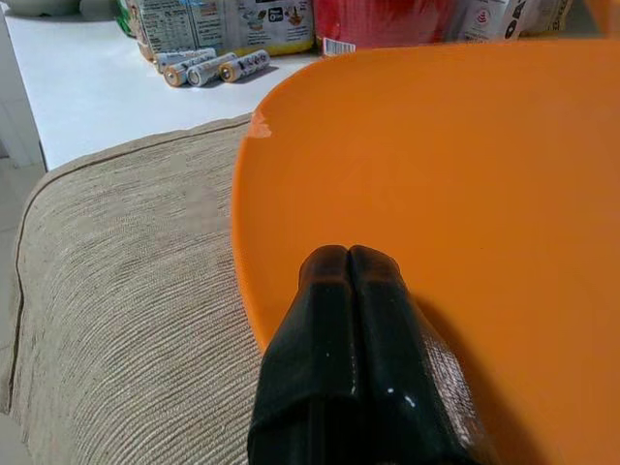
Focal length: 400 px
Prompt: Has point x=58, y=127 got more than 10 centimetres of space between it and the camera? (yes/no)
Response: Yes

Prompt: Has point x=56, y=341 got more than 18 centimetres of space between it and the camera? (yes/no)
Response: No

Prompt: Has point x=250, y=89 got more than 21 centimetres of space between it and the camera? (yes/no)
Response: Yes

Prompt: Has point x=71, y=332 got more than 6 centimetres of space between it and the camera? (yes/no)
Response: Yes

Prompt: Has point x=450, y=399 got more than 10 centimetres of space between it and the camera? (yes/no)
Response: No

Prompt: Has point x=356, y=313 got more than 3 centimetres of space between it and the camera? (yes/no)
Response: Yes

